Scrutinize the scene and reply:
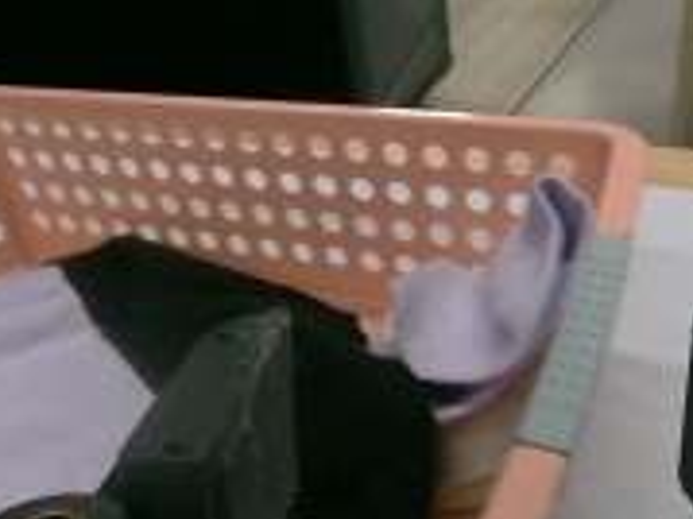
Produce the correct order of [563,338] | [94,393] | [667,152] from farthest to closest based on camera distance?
1. [667,152]
2. [94,393]
3. [563,338]

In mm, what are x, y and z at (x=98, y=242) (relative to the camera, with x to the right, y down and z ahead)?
(-110, -7, 393)

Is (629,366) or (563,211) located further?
(629,366)

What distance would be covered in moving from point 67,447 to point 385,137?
14.7 centimetres

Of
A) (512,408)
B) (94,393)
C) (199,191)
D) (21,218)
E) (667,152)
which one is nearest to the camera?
(512,408)

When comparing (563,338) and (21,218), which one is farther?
(21,218)

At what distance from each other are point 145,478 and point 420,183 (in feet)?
0.795

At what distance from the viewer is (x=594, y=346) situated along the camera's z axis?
0.597 feet

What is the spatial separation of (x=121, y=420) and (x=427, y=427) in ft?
0.354

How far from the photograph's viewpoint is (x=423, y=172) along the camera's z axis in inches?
11.88

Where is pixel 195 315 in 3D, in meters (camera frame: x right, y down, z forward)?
(-0.050, 0.020, 0.291)

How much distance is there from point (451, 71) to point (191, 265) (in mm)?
2178

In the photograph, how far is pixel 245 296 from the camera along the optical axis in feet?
1.021

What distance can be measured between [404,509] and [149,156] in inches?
7.78

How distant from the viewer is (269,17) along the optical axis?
159.3 cm

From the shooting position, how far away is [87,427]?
26.8 cm

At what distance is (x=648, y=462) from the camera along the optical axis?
25.5 centimetres

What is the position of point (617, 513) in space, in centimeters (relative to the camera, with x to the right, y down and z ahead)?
(8.1, 7.6, 24.1)

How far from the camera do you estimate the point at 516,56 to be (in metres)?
2.431

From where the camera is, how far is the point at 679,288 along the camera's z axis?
1.071 ft

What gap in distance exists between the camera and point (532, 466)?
0.155m

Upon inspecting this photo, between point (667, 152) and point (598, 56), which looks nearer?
point (667, 152)

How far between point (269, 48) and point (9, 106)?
50.72 inches
